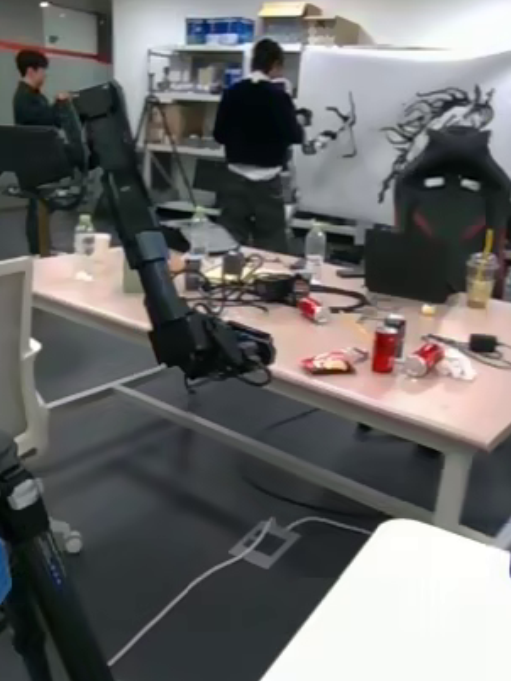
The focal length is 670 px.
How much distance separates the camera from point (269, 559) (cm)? Approximately 201.9 cm.
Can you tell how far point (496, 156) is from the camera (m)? Approximately 5.551 m.
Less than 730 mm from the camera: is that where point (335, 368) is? No.
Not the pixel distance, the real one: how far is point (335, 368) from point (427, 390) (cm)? Approximately 20.8 cm.
